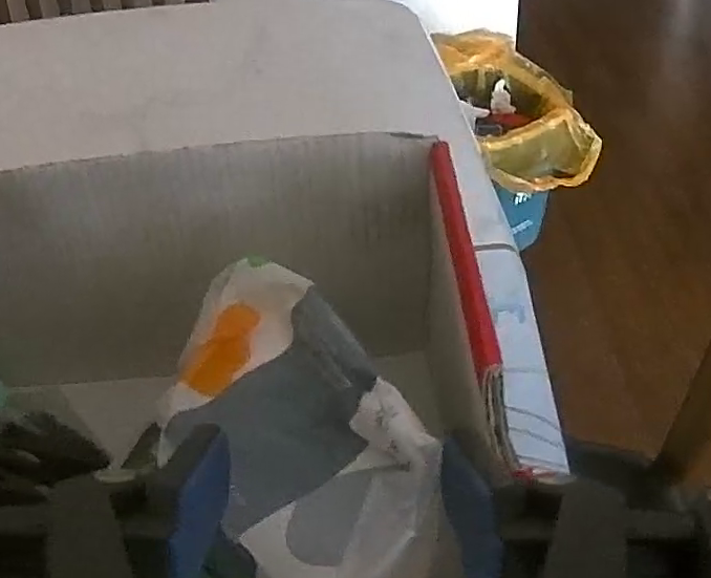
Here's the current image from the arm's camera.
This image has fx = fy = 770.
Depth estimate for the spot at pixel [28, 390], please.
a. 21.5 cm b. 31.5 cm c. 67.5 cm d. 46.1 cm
b
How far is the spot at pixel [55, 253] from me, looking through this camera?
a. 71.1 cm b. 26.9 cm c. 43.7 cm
b
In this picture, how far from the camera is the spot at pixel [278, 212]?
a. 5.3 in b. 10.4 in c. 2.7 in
b
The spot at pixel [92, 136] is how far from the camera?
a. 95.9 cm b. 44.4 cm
b
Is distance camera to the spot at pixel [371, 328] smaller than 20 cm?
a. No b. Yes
a
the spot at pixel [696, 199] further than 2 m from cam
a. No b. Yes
a
